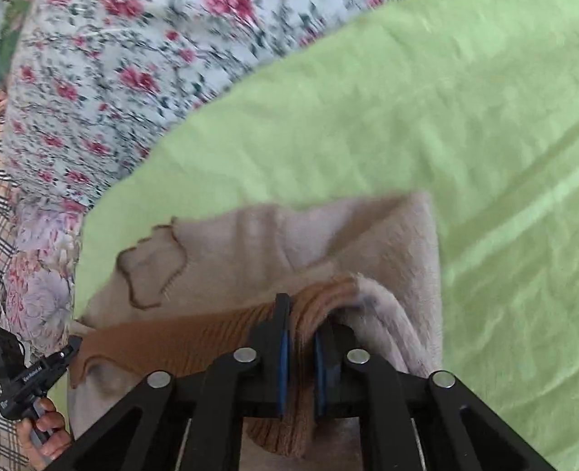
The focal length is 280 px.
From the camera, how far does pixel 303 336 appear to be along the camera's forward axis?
9.4 cm

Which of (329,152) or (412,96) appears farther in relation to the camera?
(329,152)

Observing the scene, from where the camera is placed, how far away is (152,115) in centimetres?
30.1

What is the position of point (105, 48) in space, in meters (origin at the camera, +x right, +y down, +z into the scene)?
(-0.213, -0.210, 0.211)

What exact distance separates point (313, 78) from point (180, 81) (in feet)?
0.544

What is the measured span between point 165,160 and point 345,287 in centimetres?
28.6

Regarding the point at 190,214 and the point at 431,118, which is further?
the point at 190,214

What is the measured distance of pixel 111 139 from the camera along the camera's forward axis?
1.075ft

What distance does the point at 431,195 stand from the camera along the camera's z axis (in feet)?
0.421

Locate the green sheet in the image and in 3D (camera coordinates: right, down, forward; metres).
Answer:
[529, 157], at (0.119, -0.038, 0.096)

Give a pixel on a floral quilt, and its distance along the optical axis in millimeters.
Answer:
(143, 44), 218 millimeters

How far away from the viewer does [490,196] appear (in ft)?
0.352

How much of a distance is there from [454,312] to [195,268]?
186mm

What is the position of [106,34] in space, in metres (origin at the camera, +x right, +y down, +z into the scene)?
(-0.208, -0.220, 0.197)

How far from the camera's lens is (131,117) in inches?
11.90

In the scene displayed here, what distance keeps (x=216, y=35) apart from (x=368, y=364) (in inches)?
11.65

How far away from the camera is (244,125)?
234 millimetres

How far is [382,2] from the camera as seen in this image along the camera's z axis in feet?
0.565

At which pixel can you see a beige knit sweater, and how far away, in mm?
[256,244], 180 mm

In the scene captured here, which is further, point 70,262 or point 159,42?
point 70,262
